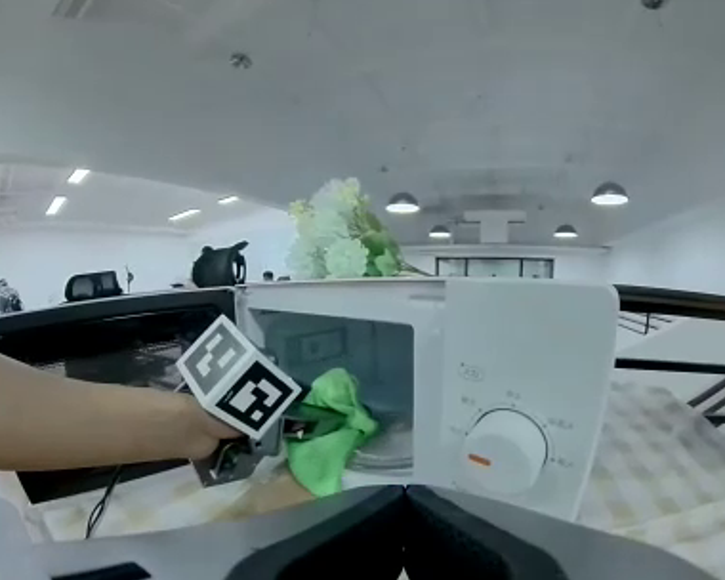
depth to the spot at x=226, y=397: 22 centimeters.
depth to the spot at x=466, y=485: 13 centimeters.
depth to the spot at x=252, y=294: 38 centimeters.
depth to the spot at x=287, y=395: 25 centimeters.
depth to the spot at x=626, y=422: 37 centimeters.
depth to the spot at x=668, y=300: 54 centimeters.
